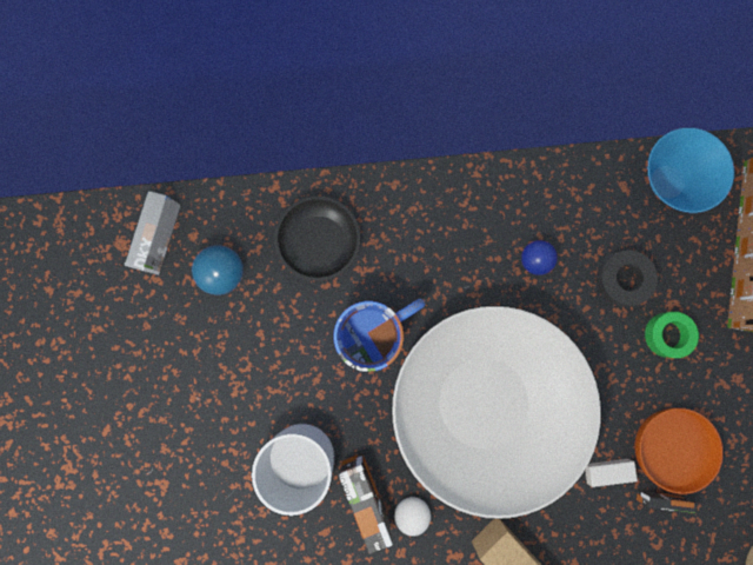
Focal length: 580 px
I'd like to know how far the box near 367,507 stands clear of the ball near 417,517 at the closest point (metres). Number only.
0.009
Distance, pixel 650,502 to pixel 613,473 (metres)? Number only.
0.046
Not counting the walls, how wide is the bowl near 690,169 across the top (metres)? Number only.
0.095
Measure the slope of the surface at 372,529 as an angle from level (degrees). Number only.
0
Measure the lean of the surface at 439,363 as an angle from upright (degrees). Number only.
58
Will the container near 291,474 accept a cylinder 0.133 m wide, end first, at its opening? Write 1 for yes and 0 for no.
0
